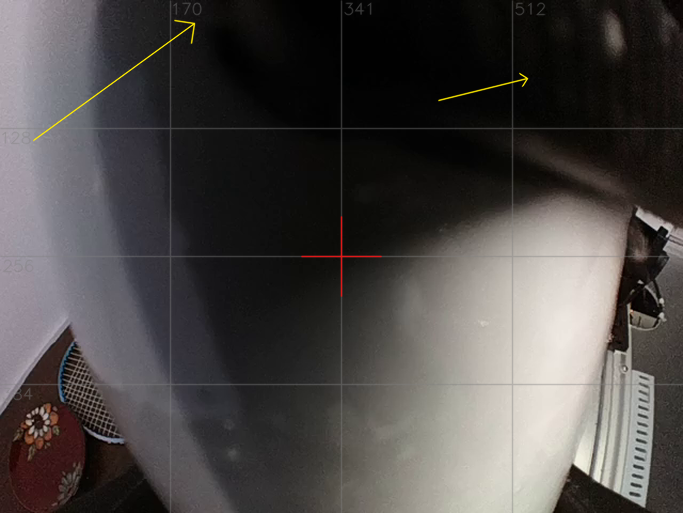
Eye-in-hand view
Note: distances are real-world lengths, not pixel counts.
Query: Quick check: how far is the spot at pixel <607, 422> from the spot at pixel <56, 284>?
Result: about 0.81 metres
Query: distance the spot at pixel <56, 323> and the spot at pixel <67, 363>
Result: about 0.11 metres
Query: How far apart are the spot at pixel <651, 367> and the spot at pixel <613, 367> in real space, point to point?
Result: about 0.07 metres
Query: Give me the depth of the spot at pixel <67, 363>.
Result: about 0.41 metres
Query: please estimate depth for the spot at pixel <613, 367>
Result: about 0.36 metres
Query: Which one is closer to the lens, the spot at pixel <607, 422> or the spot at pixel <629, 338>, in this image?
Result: the spot at pixel <607, 422>
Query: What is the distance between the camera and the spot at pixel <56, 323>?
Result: about 0.46 metres
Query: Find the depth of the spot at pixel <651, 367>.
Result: about 0.35 metres
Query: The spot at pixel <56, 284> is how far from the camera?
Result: about 0.45 metres
